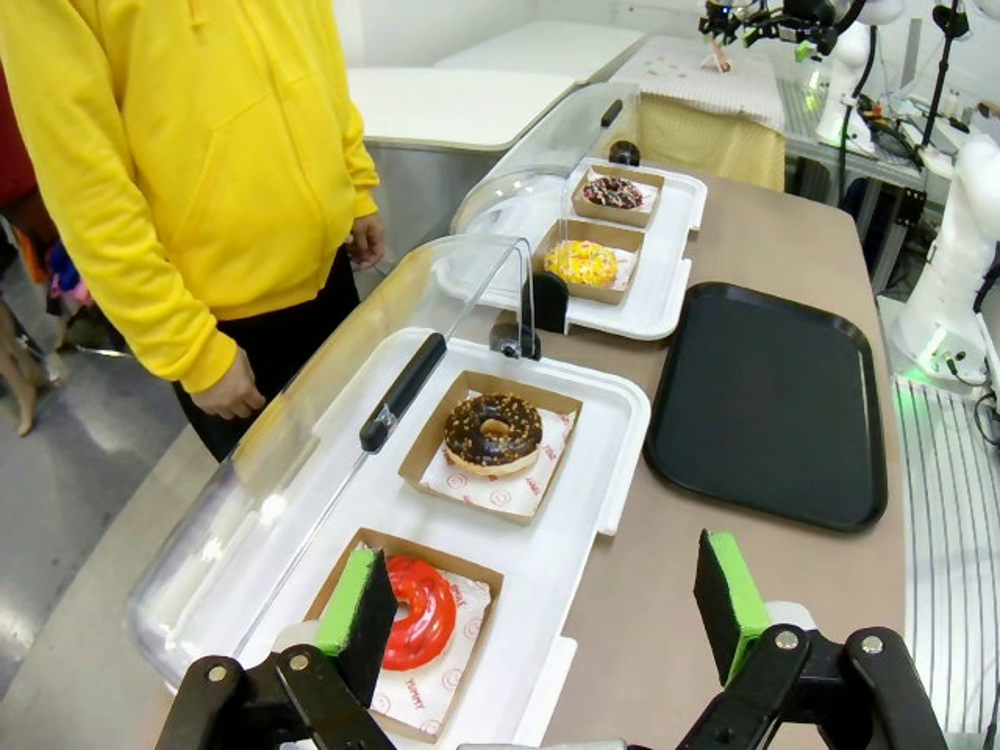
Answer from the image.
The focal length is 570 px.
Operator: Can you tell me whether the black tray at column 766, row 413 or the red-glazed donut at column 417, row 636 is closer to the camera? Reply in plain English.
Robot: Comparing how far the black tray at column 766, row 413 and the red-glazed donut at column 417, row 636 are from the camera, the nearer is the red-glazed donut.
Operator: Find the depth of the white paper at column 516, row 496. Reply in plain English.
Robot: By my estimate, the white paper at column 516, row 496 is 50.4cm from the camera.
Operator: need width of the chocolate donut at column 491, row 430
Reply in plain English.
Robot: The chocolate donut at column 491, row 430 is roughly 8.9cm across.
Operator: how far between the chocolate donut at column 491, row 430 and the black tray at column 766, row 413
Reply in plain English.
Robot: The direct distance between the chocolate donut at column 491, row 430 and the black tray at column 766, row 413 works out to 30.1cm.
